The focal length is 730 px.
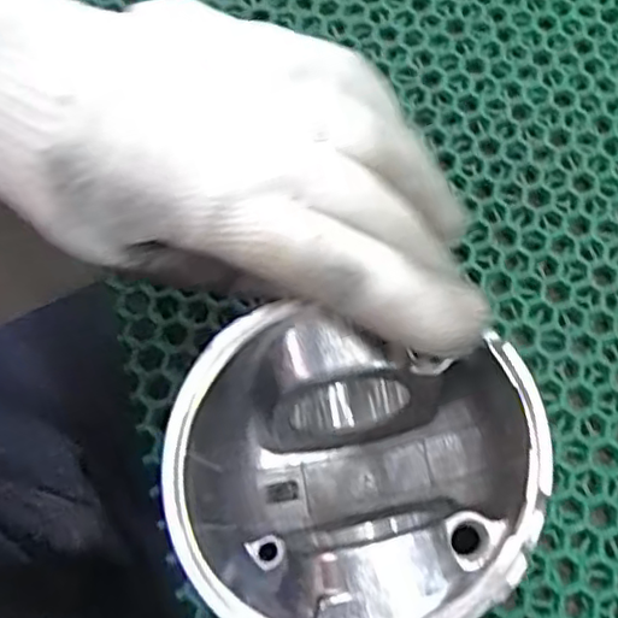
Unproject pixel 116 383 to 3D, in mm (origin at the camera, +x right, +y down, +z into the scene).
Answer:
(-114, 44, 475)

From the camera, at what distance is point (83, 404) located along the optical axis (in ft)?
1.532

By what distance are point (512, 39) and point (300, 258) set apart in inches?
7.81

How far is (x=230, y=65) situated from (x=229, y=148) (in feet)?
0.094

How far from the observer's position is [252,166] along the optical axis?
199 mm

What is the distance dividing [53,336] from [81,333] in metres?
0.018

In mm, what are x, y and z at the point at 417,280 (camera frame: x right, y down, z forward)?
(28, -8, 184)

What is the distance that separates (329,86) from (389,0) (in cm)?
14.5

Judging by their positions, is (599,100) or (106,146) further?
(599,100)

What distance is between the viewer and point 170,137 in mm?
201

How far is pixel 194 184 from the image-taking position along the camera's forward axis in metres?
0.195

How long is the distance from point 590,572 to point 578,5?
0.821 feet

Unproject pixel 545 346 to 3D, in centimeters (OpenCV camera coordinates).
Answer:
(9.3, 1.4, 27.5)

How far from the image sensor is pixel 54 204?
0.674ft

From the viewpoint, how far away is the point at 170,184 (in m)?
0.196

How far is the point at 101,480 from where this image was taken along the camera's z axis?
1.444 feet

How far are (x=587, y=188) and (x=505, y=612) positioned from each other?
0.554 ft

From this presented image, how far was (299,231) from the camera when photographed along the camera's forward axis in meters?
0.189

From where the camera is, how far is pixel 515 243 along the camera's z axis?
289 mm

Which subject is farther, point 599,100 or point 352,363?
point 599,100
